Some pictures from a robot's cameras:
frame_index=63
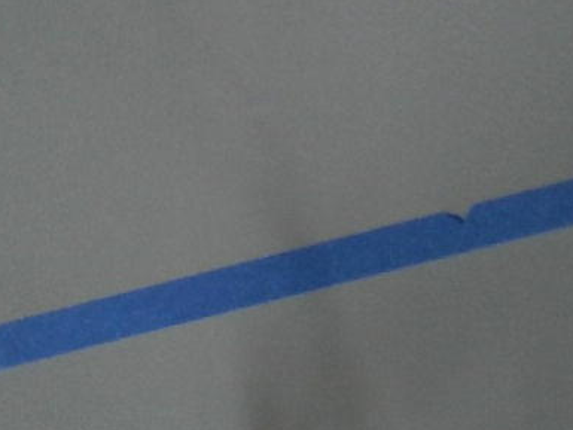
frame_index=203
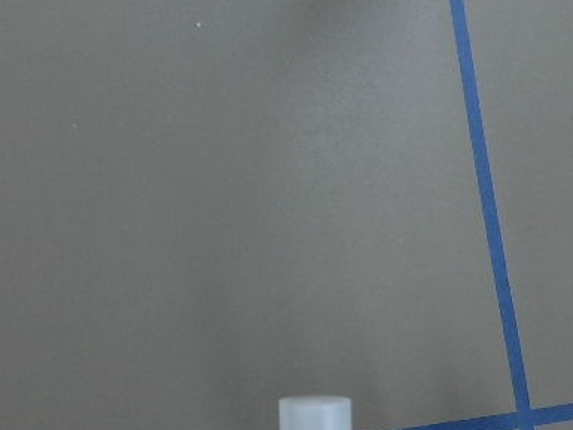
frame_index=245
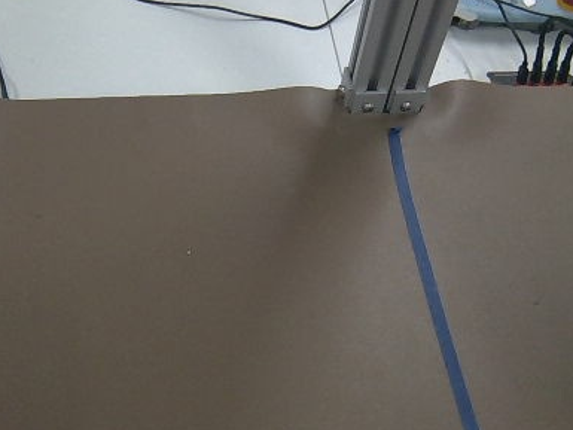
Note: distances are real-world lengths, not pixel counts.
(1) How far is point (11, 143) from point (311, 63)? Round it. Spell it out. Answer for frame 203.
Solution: eighteen centimetres
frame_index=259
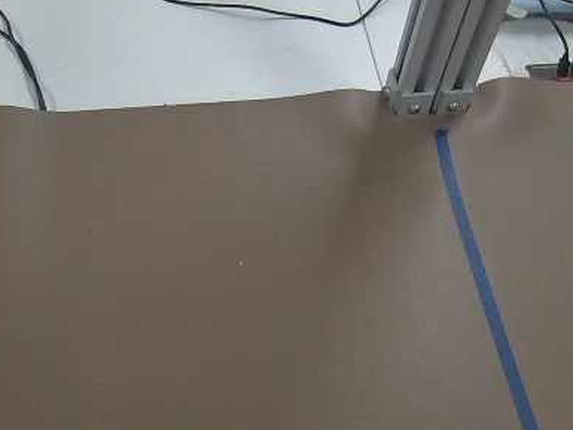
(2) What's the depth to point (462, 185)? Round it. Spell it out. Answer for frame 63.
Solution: sixteen centimetres
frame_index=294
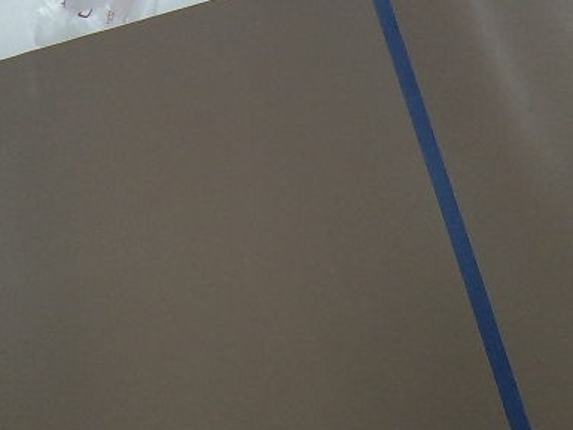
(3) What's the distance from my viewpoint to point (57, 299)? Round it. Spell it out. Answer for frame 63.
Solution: sixteen centimetres
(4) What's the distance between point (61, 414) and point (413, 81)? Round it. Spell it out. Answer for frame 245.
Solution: thirty-six centimetres
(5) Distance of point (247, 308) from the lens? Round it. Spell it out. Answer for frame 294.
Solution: forty centimetres
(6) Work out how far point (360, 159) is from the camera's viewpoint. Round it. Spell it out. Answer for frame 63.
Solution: sixteen centimetres
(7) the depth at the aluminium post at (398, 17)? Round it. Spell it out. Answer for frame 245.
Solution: fifty-one centimetres
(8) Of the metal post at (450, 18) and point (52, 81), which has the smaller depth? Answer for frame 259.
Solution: the metal post at (450, 18)
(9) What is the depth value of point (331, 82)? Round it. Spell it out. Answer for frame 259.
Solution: seventy-five centimetres
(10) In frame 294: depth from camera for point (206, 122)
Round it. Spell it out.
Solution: forty-four centimetres
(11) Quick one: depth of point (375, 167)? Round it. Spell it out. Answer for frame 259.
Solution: fifty-five centimetres
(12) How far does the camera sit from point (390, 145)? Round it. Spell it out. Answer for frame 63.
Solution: sixteen centimetres
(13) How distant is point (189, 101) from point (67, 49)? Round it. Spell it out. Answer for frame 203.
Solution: seven centimetres
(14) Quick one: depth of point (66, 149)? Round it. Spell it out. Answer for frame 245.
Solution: fifty-four centimetres
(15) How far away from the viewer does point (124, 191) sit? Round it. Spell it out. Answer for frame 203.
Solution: thirty-seven centimetres
